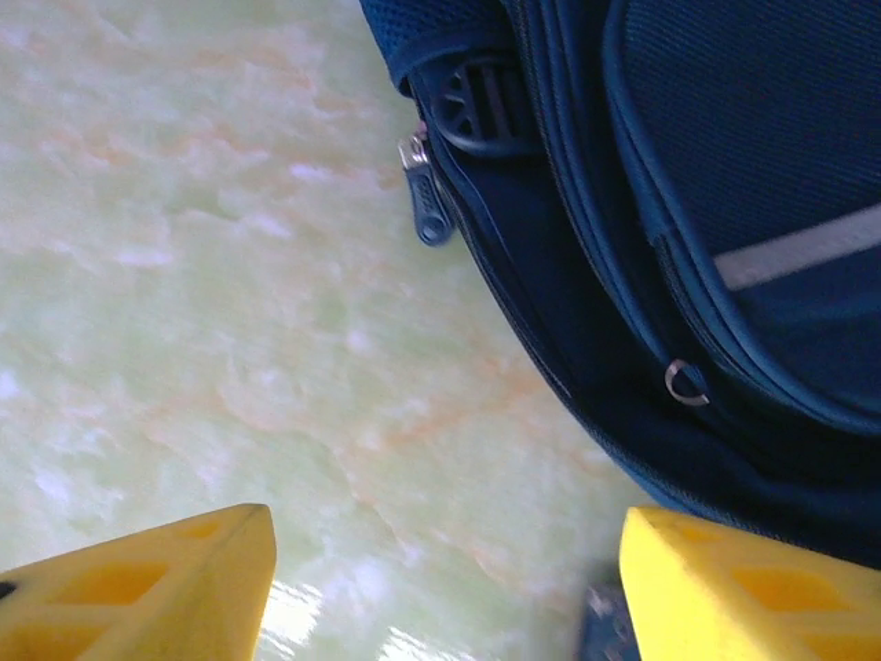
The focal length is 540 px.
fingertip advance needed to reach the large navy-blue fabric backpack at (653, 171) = 3.1 in
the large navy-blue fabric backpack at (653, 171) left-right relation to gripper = right
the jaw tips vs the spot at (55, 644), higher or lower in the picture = higher
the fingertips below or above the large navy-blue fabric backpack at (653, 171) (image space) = below
